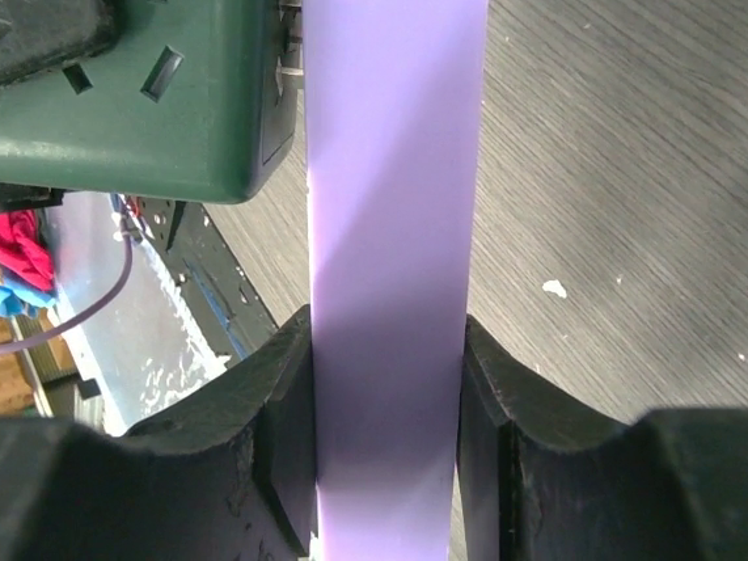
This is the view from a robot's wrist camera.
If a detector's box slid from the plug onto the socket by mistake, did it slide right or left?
Right.

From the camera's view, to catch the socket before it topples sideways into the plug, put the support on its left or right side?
Left.

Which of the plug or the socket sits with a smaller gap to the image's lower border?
The socket.

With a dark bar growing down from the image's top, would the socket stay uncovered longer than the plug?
Yes.

